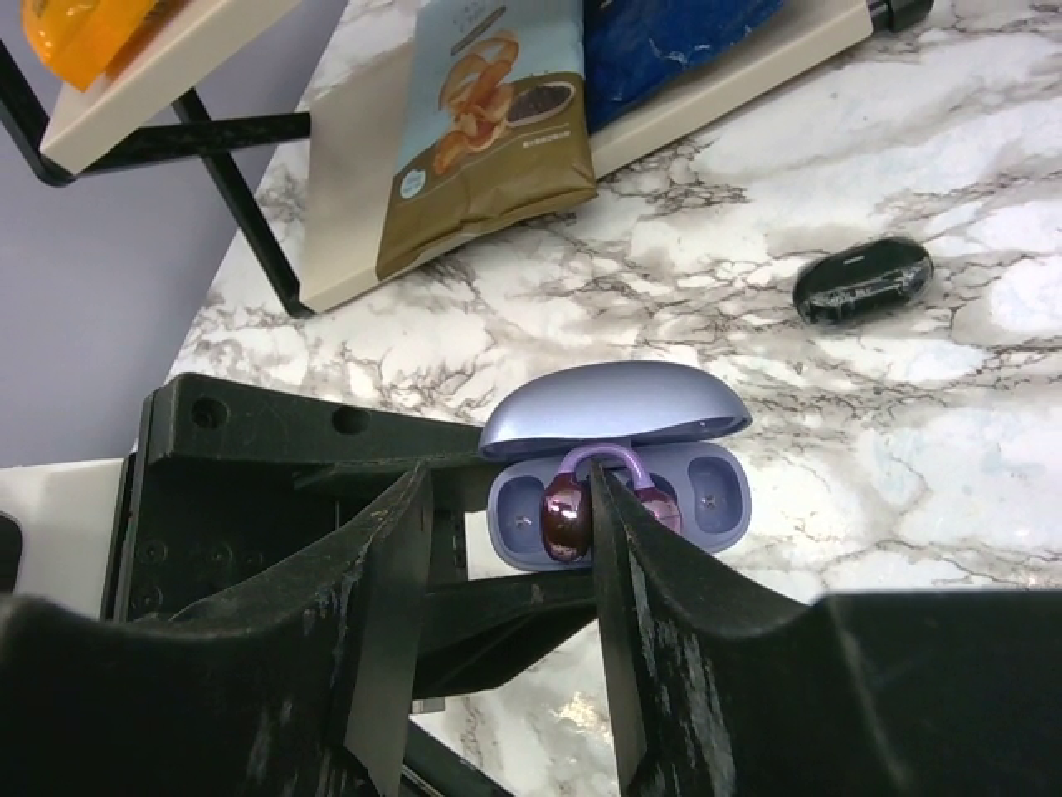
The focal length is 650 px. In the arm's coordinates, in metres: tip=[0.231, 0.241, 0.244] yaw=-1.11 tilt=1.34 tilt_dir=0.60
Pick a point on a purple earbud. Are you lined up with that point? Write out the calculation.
Purple earbud: at (566, 502)
Spot straight below the gripper: (530, 498)
Gap right in the picture ≈ 0.013 m
Gap up in the picture ≈ -0.004 m
Picture right, in the arm's axes = (cos(yaw), sin(yaw)) = (cos(-1.11), sin(-1.11)) = (0.445, -0.896)
Picture up, in the arm's axes = (-sin(yaw), cos(yaw)) = (0.896, 0.445)
Move = gap right · picture right + gap up · picture up = 0.013 · (0.445, -0.896) + (-0.004) · (0.896, 0.445) = (0.002, -0.013) m
Target = tip + move = (0.231, 0.241) + (0.002, -0.013) = (0.233, 0.228) m
Length of the move = √(0.002² + (-0.013)²) = 0.013 m
Lined up (within 0.02 m)? 0.013 < 0.02, so yes
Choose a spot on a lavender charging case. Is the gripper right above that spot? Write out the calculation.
Lavender charging case: at (654, 407)
Spot straight below the gripper: (530, 498)
Gap right in the picture ≈ 0.036 m
Gap up in the picture ≈ 0.012 m
Picture right, in the arm's axes = (cos(yaw), sin(yaw)) = (cos(-1.11), sin(-1.11)) = (0.445, -0.896)
Picture up, in the arm's axes = (-sin(yaw), cos(yaw)) = (0.896, 0.445)
Move = gap right · picture right + gap up · picture up = 0.036 · (0.445, -0.896) + 0.012 · (0.896, 0.445) = (0.027, -0.027) m
Target = tip + move = (0.231, 0.241) + (0.027, -0.027) = (0.258, 0.214) m
Length of the move = √(0.027² + (-0.027)²) = 0.038 m
Lined up (within 0.02 m)? 0.038 ≥ 0.02, so no
